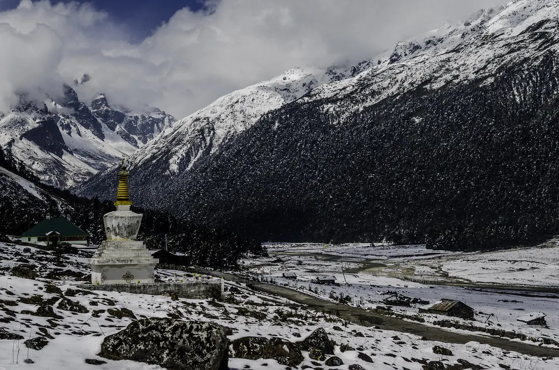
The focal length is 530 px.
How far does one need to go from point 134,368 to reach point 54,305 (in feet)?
33.8

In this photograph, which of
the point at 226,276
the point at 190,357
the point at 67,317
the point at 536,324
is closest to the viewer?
the point at 190,357

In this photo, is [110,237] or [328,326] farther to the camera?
[110,237]

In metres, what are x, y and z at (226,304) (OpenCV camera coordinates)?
(-3.44, 7.70, 34.22)

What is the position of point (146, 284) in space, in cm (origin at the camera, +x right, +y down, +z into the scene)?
(-826, 616, 3294)

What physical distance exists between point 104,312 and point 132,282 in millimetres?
11946

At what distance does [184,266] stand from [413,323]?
1487 inches

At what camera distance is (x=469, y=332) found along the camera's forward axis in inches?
1529

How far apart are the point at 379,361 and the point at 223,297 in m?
17.6

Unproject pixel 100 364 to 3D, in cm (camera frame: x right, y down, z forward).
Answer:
(-442, 444, 1312)

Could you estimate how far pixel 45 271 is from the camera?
39844 mm

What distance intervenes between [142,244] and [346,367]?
70.4ft

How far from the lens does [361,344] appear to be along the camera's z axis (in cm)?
2422

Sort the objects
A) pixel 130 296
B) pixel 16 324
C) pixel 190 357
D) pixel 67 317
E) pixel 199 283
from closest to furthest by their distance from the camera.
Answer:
pixel 190 357, pixel 16 324, pixel 67 317, pixel 130 296, pixel 199 283

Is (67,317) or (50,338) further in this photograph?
(67,317)

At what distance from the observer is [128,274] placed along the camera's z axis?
3462 cm

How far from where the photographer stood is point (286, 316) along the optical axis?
3231 centimetres

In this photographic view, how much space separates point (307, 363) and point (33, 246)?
50355 millimetres

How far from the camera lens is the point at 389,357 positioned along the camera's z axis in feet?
71.1

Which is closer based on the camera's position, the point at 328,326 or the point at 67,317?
the point at 67,317

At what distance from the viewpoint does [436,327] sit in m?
40.7

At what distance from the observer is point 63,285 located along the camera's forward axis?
95.9ft

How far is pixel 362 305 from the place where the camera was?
187ft
